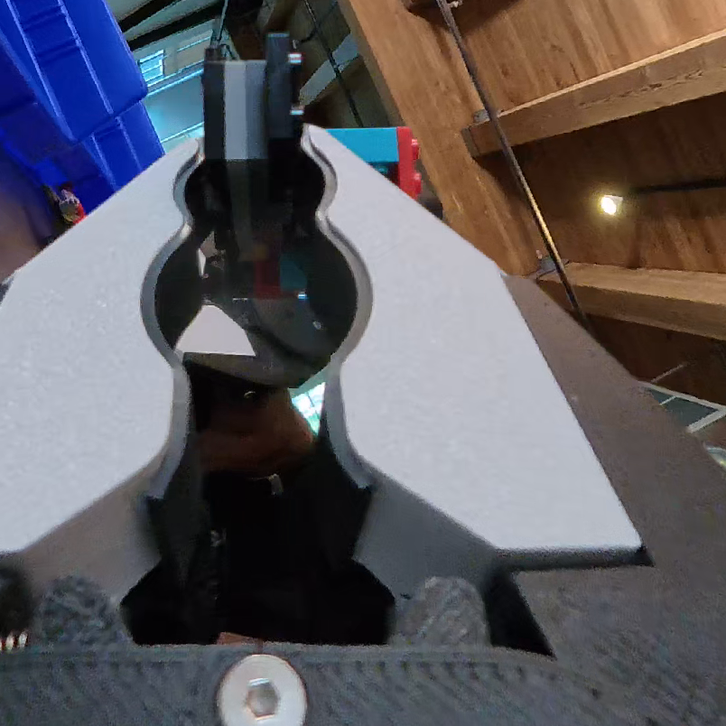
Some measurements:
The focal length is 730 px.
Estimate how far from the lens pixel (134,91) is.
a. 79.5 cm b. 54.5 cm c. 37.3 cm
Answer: c.
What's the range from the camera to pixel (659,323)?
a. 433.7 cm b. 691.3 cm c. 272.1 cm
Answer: a.
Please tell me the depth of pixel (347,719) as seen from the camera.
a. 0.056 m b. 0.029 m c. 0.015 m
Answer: a.
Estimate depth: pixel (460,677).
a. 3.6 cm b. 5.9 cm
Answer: b.
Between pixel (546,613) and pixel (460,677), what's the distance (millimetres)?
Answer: 12 mm
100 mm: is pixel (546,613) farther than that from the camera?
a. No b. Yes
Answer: a.
